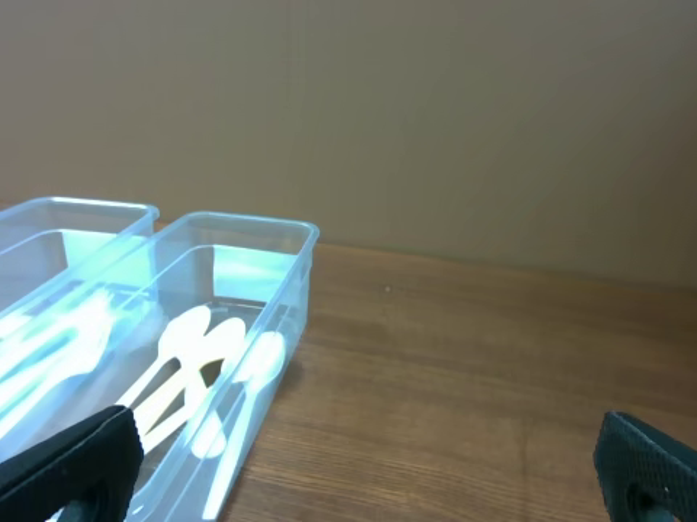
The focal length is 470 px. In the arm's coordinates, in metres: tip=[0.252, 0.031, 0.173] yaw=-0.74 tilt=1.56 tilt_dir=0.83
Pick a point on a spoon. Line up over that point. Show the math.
Spoon: pixel (205, 350)
Where the gripper would land: below the image
Gap right in the image ≈ -0.123 m
Gap up in the image ≈ 0.243 m
Image right, in the arm's axes = (cos(yaw), sin(yaw)) = (cos(-0.74), sin(-0.74)) = (0.738, -0.674)
Image up, in the arm's axes = (-sin(yaw), cos(yaw)) = (0.674, 0.738)
Move = gap right * image right + gap up * image up = -0.123 * (0.738, -0.674) + 0.243 * (0.674, 0.738) = (0.073, 0.262) m
Goal = tip + move = (0.252, 0.031) + (0.073, 0.262) = (0.325, 0.293) m
Distance to move = sqrt(0.073^2 + 0.262^2) = 0.272 m
Already lined up (within 0.02 m)? 0.272 >= 0.02, so no
